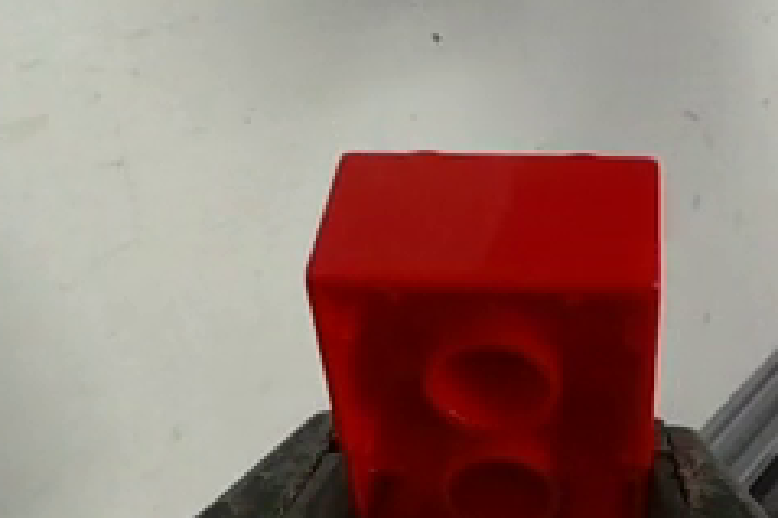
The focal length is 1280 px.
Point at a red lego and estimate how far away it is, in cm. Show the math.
Location: (486, 291)
Edge pixels: (333, 410), (652, 416)
Span in pixels = √((652 - 333)² + (416 - 410)²) = 319 px
Real span ≈ 3.1 cm
Depth = focal length × real span / span in pixels = 1280 × 3.1 / 319 = 12.4 cm
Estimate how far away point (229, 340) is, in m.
0.296
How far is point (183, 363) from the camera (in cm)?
28.4
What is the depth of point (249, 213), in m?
0.296
